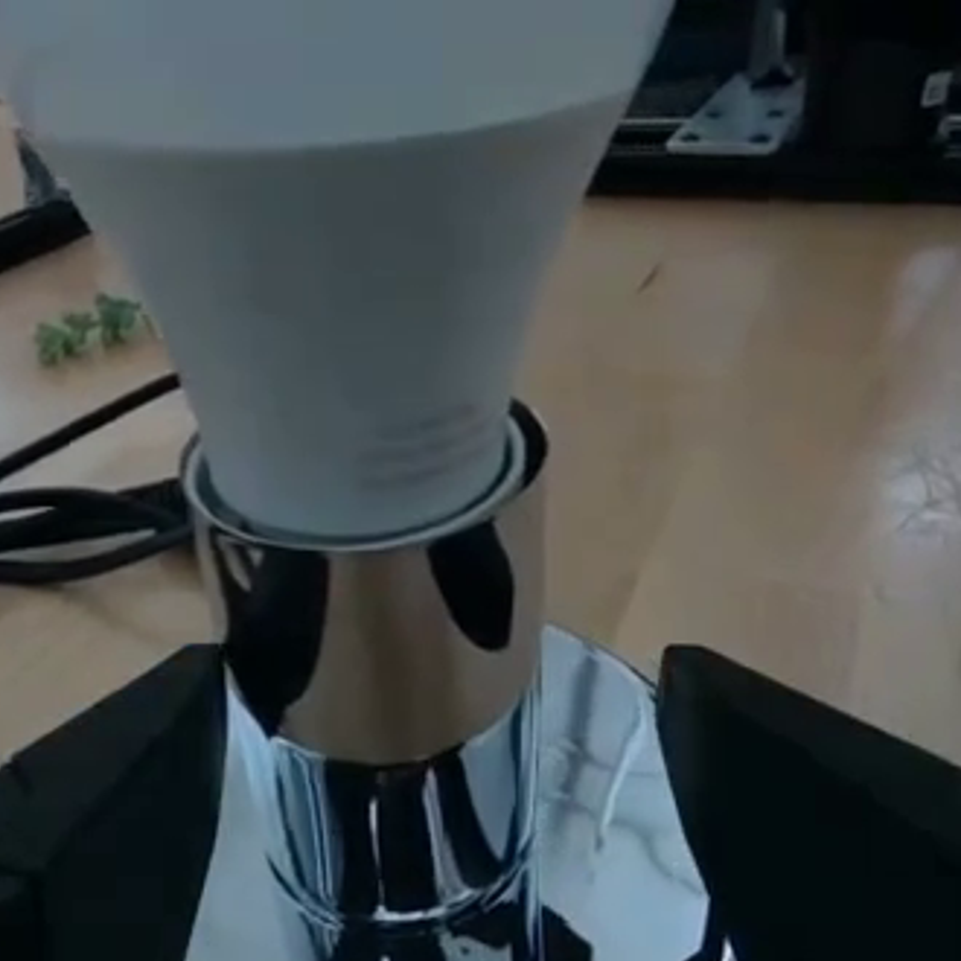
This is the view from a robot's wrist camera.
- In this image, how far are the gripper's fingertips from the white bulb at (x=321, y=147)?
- 6.7 cm
